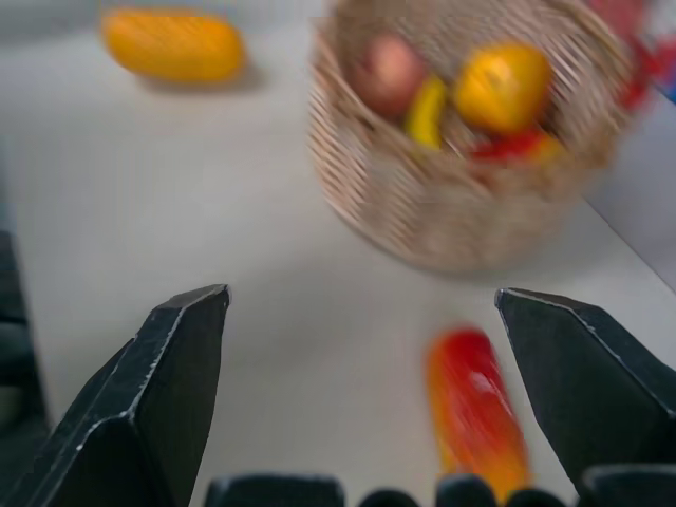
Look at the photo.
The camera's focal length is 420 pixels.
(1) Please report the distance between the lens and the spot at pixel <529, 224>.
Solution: approximately 24.0 cm
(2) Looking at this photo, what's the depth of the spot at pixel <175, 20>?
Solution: approximately 31.5 cm
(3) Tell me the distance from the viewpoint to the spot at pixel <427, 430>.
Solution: approximately 24.2 cm
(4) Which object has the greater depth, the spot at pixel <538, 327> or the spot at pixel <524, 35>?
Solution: the spot at pixel <524, 35>
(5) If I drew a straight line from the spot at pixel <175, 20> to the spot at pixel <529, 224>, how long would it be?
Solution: approximately 29.3 cm
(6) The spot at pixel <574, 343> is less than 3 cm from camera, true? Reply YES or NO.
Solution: NO
